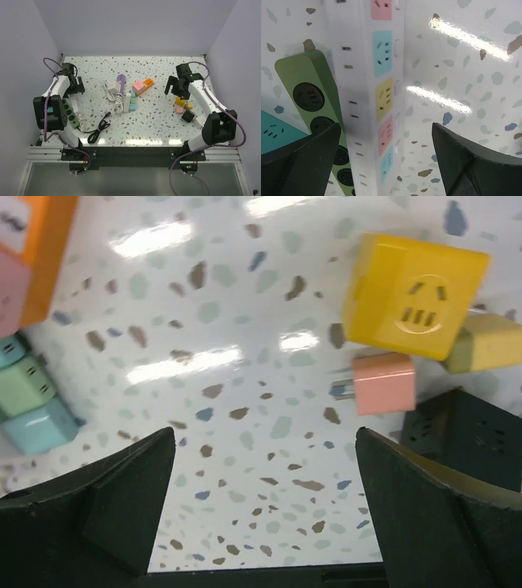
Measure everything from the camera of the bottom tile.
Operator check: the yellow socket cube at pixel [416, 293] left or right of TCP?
Right, judging by the image.

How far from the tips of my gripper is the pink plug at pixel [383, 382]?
About 12.0 cm straight-line.

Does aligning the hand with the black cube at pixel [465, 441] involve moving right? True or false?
true

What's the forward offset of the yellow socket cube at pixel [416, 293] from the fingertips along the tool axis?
Something like 6.9 cm.

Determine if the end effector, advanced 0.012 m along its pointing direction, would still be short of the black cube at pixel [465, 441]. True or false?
true

